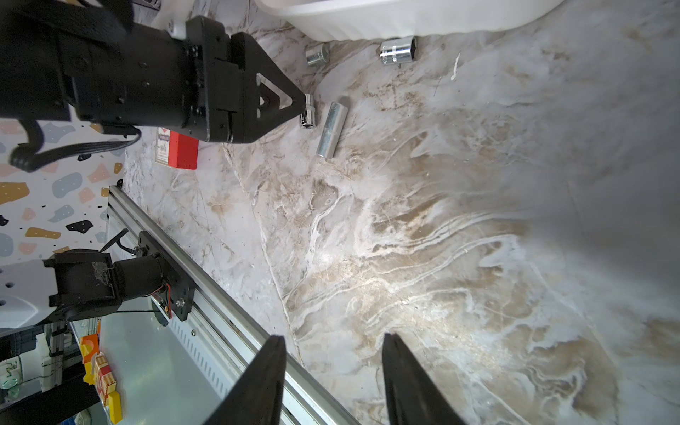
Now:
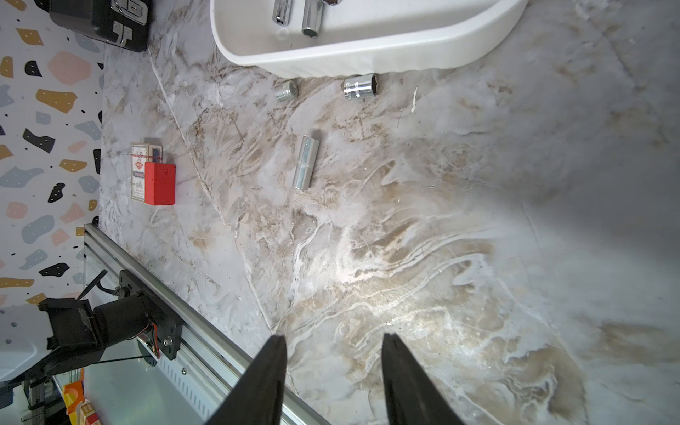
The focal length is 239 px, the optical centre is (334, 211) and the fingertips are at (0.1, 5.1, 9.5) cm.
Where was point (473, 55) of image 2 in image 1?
[530, 15]
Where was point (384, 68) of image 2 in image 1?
[427, 28]
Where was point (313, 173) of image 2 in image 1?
[338, 143]
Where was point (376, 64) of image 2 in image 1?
[420, 22]
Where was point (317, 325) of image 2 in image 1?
[329, 298]
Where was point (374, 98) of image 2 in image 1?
[411, 65]
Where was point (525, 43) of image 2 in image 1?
[592, 3]
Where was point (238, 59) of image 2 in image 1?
[273, 11]
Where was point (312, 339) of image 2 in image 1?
[322, 312]
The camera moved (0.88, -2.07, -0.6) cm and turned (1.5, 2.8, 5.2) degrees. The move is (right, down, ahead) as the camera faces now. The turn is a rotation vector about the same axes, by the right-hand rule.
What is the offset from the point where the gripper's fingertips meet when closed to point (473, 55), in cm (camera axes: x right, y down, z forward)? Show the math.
Same point in image 1: (530, 15)
Lens distortion: small
Without the rotation = (530, 15) rotated by (-1.5, -2.8, -5.2) degrees = (490, 17)
Shift in y = 17 − 55 = -38 px
Pixels from centre = 17 − 211 = -194 px
Depth = (focal length × move down − pixels from centre × move ahead) ÷ shift = (239 × (-2.07) − (-194) × (-0.6)) ÷ (-38) = (-494.73 − 116.4) ÷ (-38) = -611.13 ÷ (-38) = 16.1 cm
Right of the camera ≈ 9.4 cm
Down from the camera ≈ -9.8 cm
From the fingertips = (right, down, depth) − fingertips = (9.4, -9.8, 16.1) − (0.1, 5.1, 9.5) = (9.3, -14.9, 6.6) cm
Is that point where the fingertips would close? no
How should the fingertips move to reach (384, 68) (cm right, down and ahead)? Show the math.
Same point in image 1: (427, 28)
Lens distortion: small
Without the rotation = (427, 28) rotated by (-1.5, -2.8, -5.2) degrees = (396, 34)
Shift in y = 34 − 68 = -34 px
Pixels from centre = 34 − 211 = -177 px
Depth = (focal length × move down − pixels from centre × move ahead) ÷ shift = (239 × (-2.07) − (-177) × (-0.6)) ÷ (-34) = (-494.73 − 106.2) ÷ (-34) = -600.93 ÷ (-34) = 17.7 cm
Right of the camera ≈ 3.7 cm
Down from the camera ≈ -9.9 cm
From the fingertips = (right, down, depth) − fingertips = (3.7, -9.9, 17.7) − (0.1, 5.1, 9.5) = (3.6, -15.0, 8.2) cm
Is that point where the fingertips would close? no
